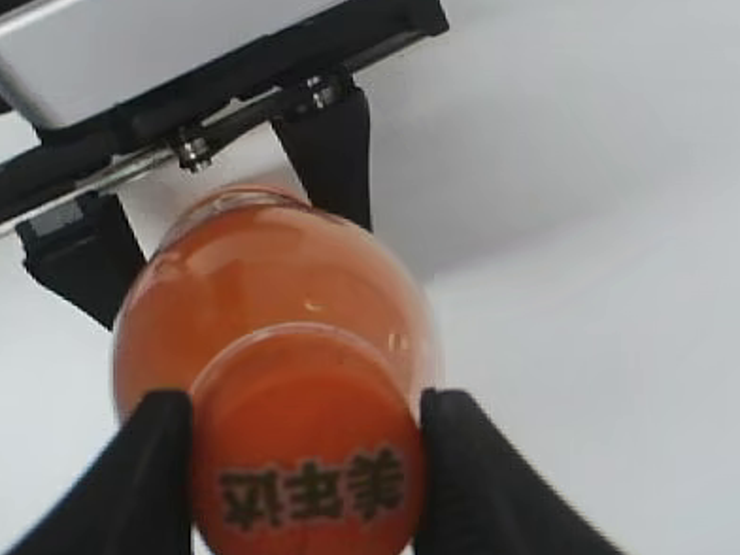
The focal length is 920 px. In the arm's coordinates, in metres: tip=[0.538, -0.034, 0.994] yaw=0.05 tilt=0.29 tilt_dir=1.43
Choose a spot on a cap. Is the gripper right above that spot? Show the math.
Cap: pixel (304, 491)
Where the gripper would land: (308, 463)
Error right in the picture ≈ -0.001 m
Error up in the picture ≈ 0.000 m
Picture right, in the arm's axes = (cos(yaw), sin(yaw)) = (cos(0.05), sin(0.05)) = (0.999, 0.050)
Picture up, in the arm's axes = (-sin(yaw), cos(yaw)) = (-0.050, 0.999)
Move = error right · picture right + error up · picture up = -0.001 · (0.999, 0.050) + 0.000 · (-0.050, 0.999) = (-0.001, 0.000) m
New position = tip + move = (0.538, -0.034) + (-0.001, 0.000) = (0.537, -0.034) m
Distance to move = √((-0.001)² + 0.000²) = 0.001 m
Lined up (within 0.02 m)? 0.001 < 0.02, so yes
